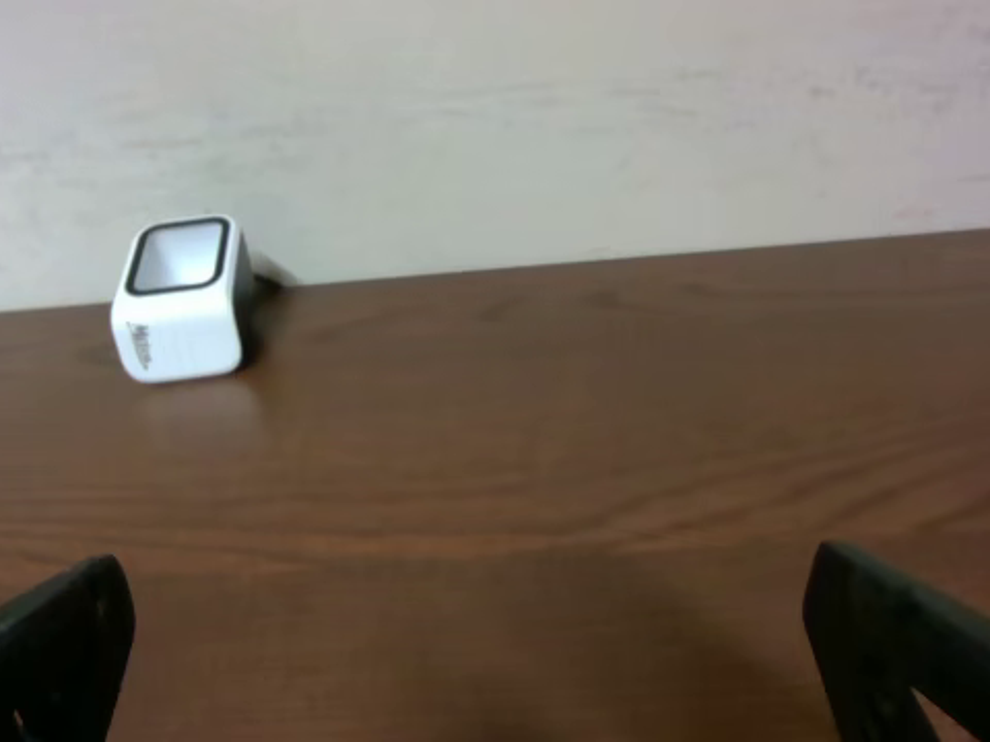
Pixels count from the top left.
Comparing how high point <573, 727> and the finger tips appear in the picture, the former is lower.
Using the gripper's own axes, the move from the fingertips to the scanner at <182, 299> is 7.5 inches to the left, 3.0 inches down and 14.3 inches forward.
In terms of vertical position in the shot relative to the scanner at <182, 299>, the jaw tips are further down.
